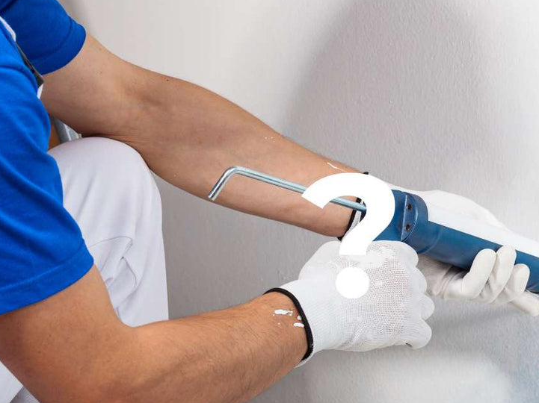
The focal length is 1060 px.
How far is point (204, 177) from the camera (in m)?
1.24
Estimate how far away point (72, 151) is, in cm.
118.1
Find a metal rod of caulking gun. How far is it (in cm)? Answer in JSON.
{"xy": [272, 182], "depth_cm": 93.0}
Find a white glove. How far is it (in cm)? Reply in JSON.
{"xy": [366, 311], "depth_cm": 104.8}
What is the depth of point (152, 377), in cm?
90.3
